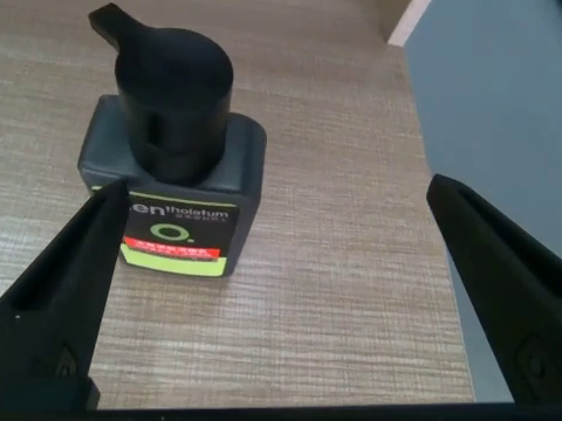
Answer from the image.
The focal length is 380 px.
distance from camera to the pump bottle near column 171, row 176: 0.12m
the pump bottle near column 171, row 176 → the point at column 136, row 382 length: 0.12m
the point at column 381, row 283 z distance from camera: 0.23m
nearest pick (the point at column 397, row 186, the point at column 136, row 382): the point at column 136, row 382
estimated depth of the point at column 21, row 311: 0.07m
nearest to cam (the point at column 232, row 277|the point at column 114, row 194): the point at column 114, row 194
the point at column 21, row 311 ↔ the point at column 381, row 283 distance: 0.20m
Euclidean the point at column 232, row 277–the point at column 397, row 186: 0.13m
